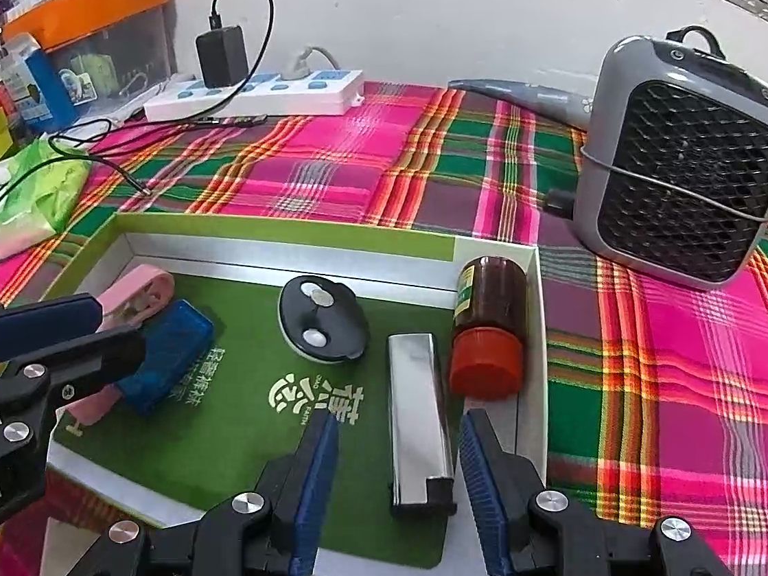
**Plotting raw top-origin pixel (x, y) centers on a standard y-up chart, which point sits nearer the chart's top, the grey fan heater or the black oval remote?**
the black oval remote

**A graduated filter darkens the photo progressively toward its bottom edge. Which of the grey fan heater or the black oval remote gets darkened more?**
the black oval remote

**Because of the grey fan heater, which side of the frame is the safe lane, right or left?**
left

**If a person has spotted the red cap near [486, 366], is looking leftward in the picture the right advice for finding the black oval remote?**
yes

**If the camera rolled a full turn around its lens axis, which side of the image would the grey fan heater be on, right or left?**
right

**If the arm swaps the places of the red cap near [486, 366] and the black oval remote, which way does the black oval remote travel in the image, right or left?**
right

